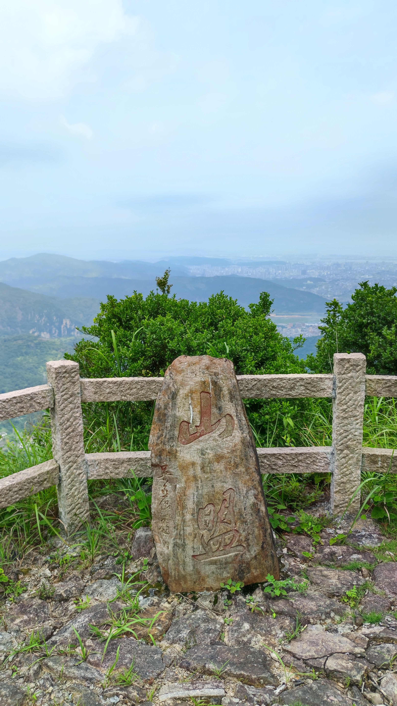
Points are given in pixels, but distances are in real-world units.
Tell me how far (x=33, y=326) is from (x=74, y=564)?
260 feet

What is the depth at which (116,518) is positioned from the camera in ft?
10.9

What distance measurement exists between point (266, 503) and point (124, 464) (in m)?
1.06

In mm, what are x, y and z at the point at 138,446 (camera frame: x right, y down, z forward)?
(-505, 788, 3691)

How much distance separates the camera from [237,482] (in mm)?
2521

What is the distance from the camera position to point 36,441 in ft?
12.9

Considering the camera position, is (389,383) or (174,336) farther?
(174,336)

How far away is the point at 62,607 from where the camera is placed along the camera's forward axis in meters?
2.60

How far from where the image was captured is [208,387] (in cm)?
253

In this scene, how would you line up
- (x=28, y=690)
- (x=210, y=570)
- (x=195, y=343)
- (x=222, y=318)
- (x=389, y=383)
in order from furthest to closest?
(x=222, y=318) → (x=195, y=343) → (x=389, y=383) → (x=210, y=570) → (x=28, y=690)

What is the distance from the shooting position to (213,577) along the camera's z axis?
2580mm

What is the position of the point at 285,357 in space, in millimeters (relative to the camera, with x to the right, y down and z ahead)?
(791, 45, 3973)

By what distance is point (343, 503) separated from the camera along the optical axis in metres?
3.26

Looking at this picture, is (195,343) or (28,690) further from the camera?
(195,343)

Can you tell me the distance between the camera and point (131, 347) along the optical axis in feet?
12.6

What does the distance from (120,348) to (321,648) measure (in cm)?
260

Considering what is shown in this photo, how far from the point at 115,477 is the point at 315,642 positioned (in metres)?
1.61

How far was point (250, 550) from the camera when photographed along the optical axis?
2.55 meters

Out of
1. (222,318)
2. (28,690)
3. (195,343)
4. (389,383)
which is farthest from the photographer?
(222,318)

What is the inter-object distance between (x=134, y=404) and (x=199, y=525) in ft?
5.00

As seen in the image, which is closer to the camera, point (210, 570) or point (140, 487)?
point (210, 570)

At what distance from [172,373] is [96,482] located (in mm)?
1460

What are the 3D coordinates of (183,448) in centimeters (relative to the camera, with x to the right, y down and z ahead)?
(-9, 55, 251)
